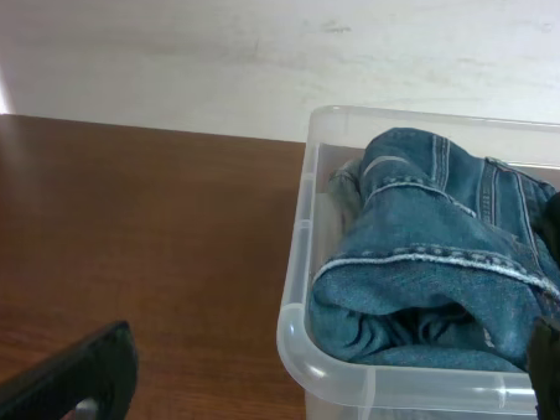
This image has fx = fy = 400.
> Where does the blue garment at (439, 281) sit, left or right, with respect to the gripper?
right
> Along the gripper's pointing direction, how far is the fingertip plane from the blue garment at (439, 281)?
Approximately 6.6 centimetres.
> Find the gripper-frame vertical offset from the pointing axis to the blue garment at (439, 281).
Down 3.4 centimetres.
